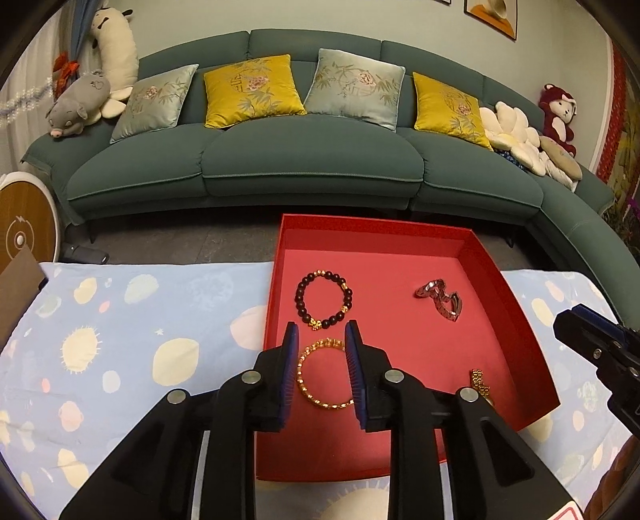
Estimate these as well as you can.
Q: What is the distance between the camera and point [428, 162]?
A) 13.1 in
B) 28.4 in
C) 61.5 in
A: B) 28.4 in
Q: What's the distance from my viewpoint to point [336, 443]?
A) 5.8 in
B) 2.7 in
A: A) 5.8 in
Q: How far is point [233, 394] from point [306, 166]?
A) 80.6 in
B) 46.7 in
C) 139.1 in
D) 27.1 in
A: D) 27.1 in
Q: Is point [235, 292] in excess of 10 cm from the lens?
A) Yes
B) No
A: A) Yes
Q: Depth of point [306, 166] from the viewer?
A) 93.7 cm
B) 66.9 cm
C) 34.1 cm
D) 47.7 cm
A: B) 66.9 cm
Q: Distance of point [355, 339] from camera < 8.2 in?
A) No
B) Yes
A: B) Yes
